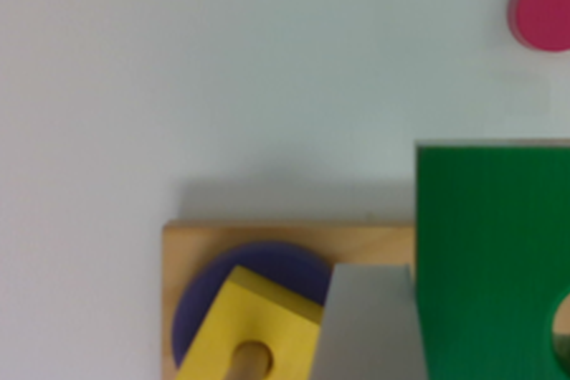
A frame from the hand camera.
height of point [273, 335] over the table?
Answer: 0.057 m
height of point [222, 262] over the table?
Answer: 0.034 m
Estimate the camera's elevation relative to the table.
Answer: 0.357 m
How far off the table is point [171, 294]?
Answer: 0.020 m
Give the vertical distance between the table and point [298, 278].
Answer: 0.038 m
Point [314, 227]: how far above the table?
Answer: 0.019 m
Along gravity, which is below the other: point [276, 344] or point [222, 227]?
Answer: Point [222, 227]
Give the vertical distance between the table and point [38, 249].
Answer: 0.000 m
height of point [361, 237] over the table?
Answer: 0.019 m
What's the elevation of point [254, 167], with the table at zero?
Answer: 0.000 m
